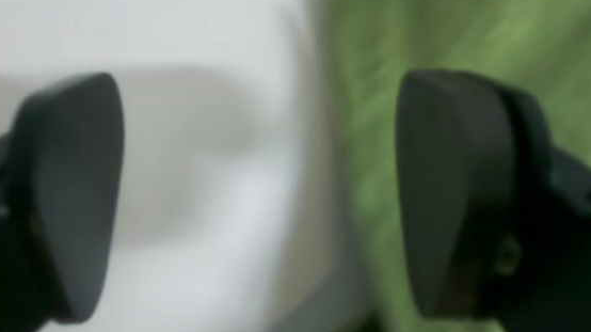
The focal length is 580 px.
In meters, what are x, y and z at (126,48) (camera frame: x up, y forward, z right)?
(0.030, 0.146, -0.043)

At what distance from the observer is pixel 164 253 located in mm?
153

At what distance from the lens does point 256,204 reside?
0.153 meters

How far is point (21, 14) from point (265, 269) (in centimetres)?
9.0

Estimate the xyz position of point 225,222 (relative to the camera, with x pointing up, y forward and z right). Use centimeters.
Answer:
(-1.5, 15.3, -1.9)

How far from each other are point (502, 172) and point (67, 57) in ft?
0.367

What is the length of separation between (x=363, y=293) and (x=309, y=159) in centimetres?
3.9

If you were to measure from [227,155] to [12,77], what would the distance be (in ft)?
0.191

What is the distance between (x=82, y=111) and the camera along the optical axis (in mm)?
99

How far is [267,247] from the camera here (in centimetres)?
15.5

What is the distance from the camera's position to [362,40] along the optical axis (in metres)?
0.149

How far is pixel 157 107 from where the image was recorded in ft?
0.486

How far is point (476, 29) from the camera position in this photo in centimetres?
15.1

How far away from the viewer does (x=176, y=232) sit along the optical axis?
152 mm

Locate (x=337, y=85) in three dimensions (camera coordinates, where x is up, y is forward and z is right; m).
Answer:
(0.021, 0.151, 0.011)

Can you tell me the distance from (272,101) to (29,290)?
0.267ft

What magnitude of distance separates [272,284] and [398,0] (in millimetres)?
81

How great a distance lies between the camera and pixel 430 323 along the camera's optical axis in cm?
15.9
